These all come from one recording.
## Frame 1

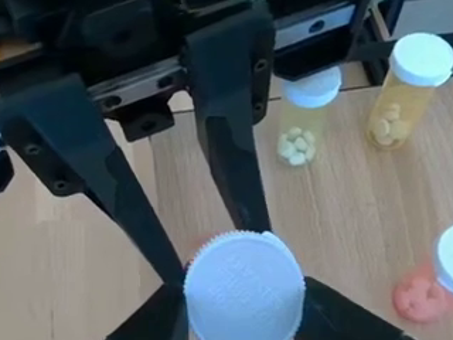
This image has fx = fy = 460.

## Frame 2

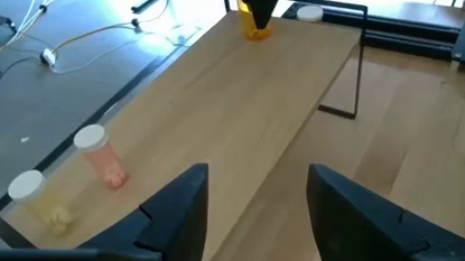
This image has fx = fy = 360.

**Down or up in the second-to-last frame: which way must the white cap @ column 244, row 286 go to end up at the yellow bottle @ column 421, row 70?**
Up.

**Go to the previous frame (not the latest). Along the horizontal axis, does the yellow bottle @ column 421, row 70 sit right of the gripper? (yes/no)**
Yes.

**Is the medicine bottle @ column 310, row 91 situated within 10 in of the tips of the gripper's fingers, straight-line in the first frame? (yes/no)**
Yes.

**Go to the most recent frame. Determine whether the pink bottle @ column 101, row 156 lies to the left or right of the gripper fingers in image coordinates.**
Left.

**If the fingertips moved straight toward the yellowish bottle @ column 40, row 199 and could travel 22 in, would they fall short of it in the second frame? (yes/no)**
No.

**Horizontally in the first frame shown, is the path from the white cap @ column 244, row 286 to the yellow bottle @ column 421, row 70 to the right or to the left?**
Right.

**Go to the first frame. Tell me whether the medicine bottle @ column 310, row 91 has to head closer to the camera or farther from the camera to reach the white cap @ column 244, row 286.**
Closer.

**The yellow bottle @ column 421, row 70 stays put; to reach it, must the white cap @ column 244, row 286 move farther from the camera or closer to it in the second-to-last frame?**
Farther.

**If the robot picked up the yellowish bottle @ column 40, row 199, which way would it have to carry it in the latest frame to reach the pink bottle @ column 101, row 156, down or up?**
Up.

